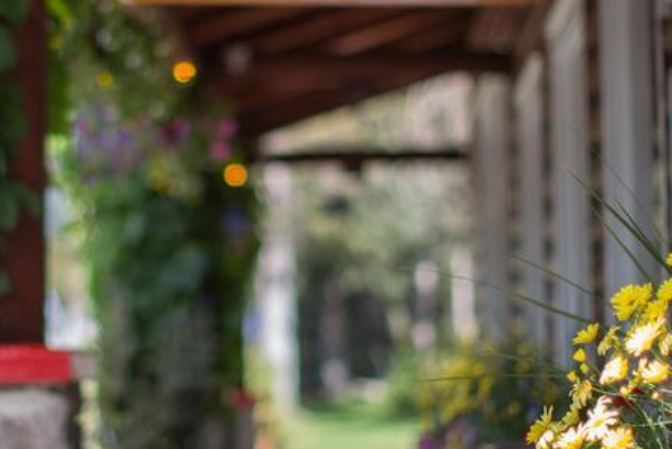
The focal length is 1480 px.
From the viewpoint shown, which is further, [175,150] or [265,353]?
[265,353]

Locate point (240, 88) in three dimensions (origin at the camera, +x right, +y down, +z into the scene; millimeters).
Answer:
(-579, -828, 9019)

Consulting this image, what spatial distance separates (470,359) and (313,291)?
20.1 meters

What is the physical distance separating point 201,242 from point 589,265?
2.84 m

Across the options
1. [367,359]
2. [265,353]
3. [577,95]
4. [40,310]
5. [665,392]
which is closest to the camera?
[665,392]

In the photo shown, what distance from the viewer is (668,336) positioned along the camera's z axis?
2.17 m

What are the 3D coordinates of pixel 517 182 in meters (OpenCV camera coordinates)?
(1.02, -0.24, 8.54)

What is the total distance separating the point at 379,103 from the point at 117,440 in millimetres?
13470

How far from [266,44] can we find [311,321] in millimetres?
19255

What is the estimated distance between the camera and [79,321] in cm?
845

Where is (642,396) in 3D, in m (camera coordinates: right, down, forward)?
(0.45, 0.25, 2.24)

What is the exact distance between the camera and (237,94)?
921cm

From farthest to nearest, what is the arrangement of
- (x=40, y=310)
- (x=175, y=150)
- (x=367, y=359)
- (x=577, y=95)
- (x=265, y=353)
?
(x=367, y=359) > (x=265, y=353) > (x=175, y=150) > (x=577, y=95) > (x=40, y=310)

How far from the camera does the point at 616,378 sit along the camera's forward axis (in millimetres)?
2201

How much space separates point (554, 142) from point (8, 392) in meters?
3.80

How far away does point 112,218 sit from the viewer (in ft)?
25.5

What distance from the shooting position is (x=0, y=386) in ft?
11.1

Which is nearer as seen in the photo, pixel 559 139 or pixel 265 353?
pixel 559 139

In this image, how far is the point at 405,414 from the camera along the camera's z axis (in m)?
21.7

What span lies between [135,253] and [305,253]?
18252 millimetres

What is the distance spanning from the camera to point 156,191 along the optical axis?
771cm

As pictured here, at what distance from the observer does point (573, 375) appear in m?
2.21

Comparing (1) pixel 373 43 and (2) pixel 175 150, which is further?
(1) pixel 373 43
